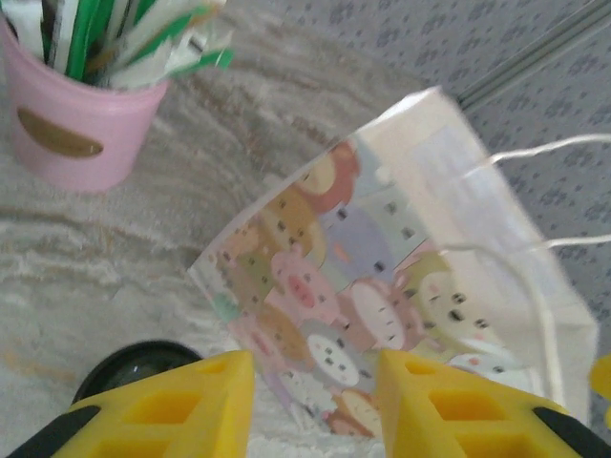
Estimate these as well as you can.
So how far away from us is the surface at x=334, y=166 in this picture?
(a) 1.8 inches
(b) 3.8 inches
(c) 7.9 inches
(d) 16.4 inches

c

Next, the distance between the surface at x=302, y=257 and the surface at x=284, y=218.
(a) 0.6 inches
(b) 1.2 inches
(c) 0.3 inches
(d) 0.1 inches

b

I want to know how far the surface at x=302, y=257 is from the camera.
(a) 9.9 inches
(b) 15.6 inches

a

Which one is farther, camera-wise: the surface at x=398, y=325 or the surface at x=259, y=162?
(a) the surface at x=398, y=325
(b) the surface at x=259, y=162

b

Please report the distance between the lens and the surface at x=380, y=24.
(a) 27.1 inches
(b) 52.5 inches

a

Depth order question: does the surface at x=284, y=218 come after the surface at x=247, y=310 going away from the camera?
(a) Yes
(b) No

b

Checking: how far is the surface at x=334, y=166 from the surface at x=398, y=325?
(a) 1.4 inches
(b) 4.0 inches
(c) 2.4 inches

b

